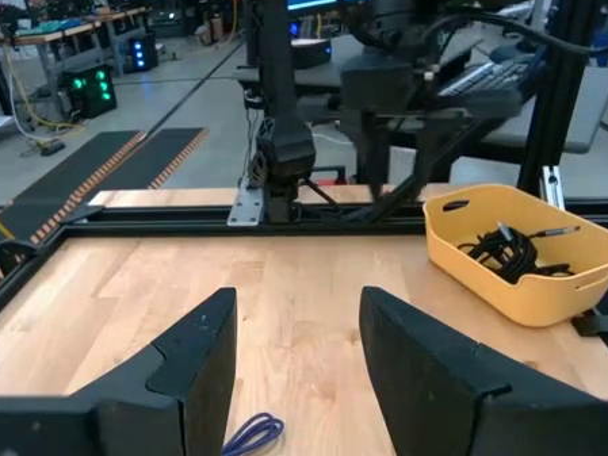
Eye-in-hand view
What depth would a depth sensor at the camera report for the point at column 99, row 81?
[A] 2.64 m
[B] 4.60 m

B

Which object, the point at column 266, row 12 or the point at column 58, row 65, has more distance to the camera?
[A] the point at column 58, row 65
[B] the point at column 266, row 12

A

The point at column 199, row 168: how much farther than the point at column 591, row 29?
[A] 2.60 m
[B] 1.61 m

A

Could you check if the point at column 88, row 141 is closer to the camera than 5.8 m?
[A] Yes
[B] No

A

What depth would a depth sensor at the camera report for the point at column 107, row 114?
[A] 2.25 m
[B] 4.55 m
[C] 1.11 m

B

